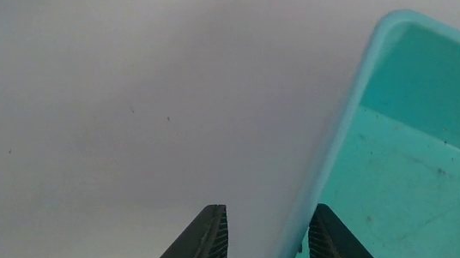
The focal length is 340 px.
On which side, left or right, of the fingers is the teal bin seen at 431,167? right
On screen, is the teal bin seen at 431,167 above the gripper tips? yes
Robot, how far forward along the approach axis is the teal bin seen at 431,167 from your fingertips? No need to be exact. 0.05 m
